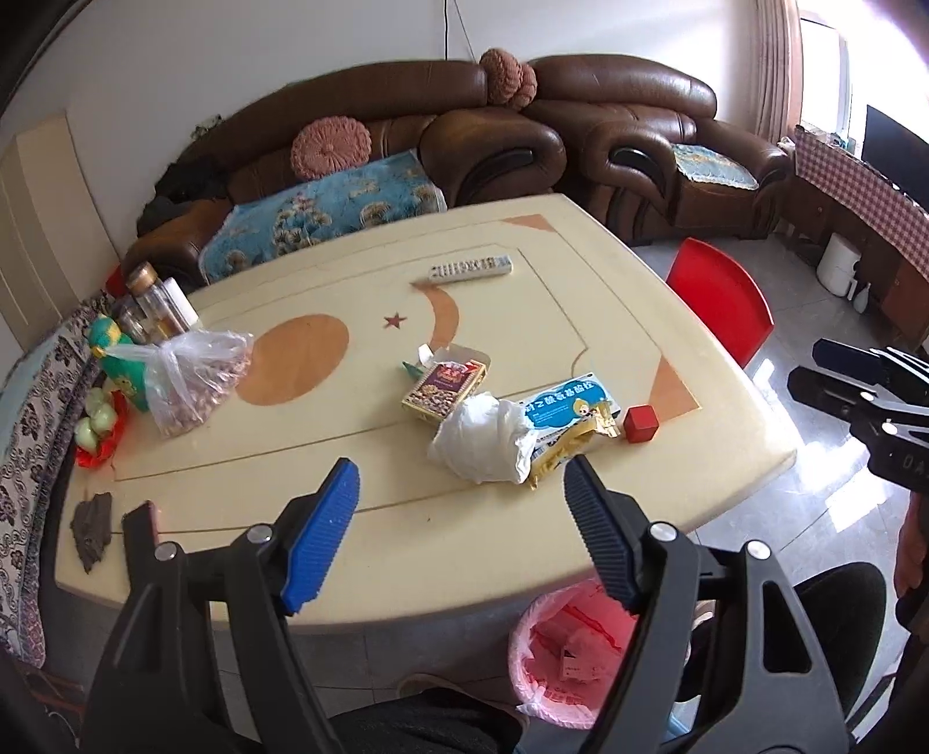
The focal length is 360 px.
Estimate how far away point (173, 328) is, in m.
0.536
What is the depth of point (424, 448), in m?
0.392
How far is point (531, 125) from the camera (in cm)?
100.5
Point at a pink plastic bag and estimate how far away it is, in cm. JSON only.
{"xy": [569, 645], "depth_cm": 53.5}
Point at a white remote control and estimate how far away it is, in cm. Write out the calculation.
Pixel: (492, 265)
Edge pixels: (428, 276), (512, 263)
Apparent size = √((512 - 428)² + (276 - 263)²) = 85 px
True size ≈ 14.2 cm
Distance from the camera = focal length · true size / apparent size = 360 · 14.2 / 85 = 60.1 cm
